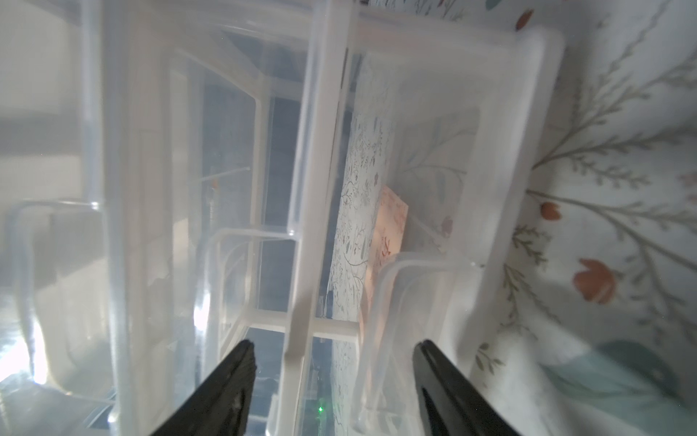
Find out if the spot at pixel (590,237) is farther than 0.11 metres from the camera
no
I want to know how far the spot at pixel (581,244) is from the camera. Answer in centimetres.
7.3 centimetres
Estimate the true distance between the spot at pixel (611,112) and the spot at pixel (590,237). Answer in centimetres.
3.3 centimetres
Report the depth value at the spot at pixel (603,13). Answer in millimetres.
73 millimetres
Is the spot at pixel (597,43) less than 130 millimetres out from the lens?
yes
